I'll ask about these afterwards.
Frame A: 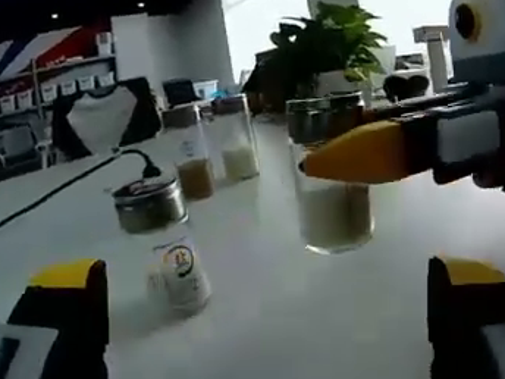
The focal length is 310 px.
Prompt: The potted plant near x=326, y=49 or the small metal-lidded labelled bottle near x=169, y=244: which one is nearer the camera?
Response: The small metal-lidded labelled bottle is in front.

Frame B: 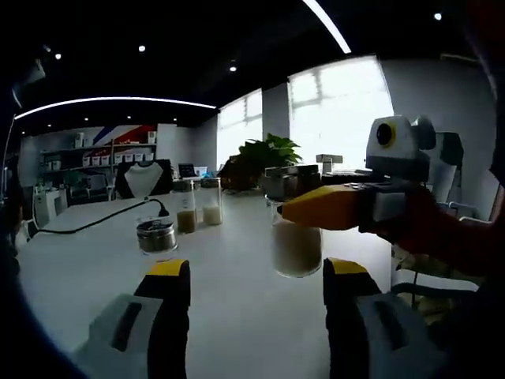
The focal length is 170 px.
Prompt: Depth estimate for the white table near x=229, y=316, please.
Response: Close to 12.8 centimetres.

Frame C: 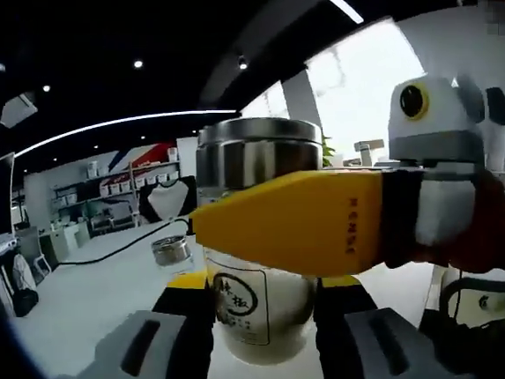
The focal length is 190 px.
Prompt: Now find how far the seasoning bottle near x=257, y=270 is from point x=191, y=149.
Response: I'd say 552.5 centimetres.

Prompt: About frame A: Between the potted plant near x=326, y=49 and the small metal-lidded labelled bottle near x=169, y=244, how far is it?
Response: My estimate is 85.7 centimetres.

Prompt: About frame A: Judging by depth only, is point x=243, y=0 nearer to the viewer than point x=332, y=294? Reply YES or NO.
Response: NO

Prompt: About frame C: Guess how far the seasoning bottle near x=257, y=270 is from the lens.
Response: It's about 6.4 centimetres away.

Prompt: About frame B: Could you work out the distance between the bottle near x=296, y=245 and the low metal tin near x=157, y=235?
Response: Roughly 12.5 centimetres.

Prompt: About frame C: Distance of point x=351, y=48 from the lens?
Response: Around 171.1 centimetres.

